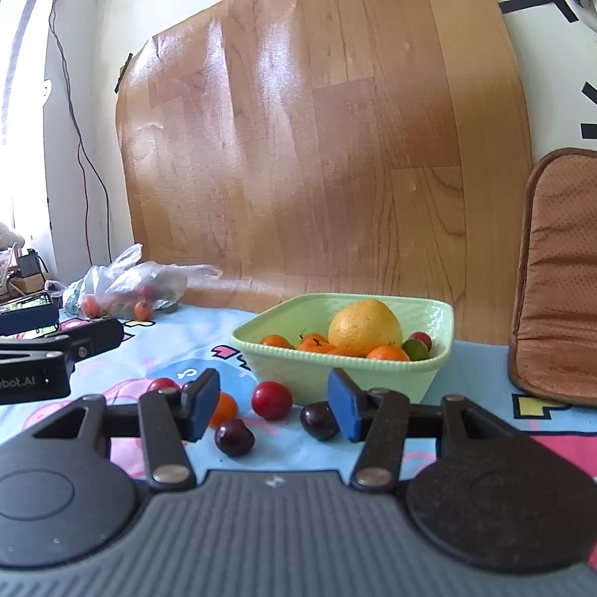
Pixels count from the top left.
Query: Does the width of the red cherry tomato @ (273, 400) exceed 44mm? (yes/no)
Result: No.
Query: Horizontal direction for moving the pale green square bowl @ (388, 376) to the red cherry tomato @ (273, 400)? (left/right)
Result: Left.
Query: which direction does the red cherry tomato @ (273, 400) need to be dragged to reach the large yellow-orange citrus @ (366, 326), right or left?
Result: Right.
